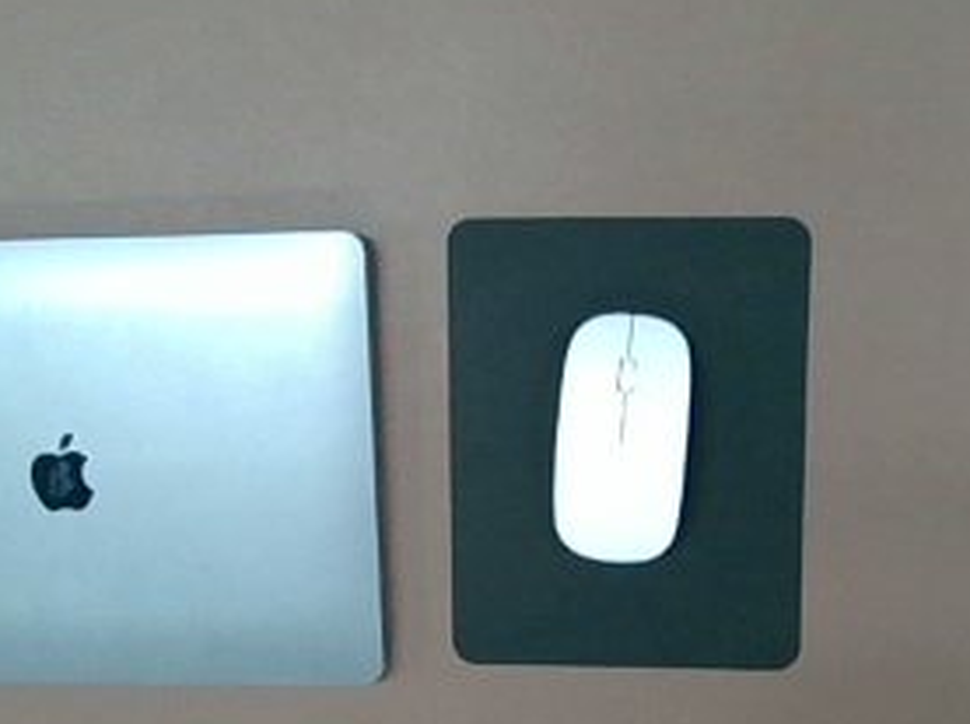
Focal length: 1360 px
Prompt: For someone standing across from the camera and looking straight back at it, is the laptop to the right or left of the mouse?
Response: right

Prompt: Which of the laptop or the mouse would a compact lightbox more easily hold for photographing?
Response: the mouse

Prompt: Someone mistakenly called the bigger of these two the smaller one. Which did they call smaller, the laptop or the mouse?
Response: the laptop

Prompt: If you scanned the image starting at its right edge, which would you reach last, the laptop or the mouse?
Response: the laptop

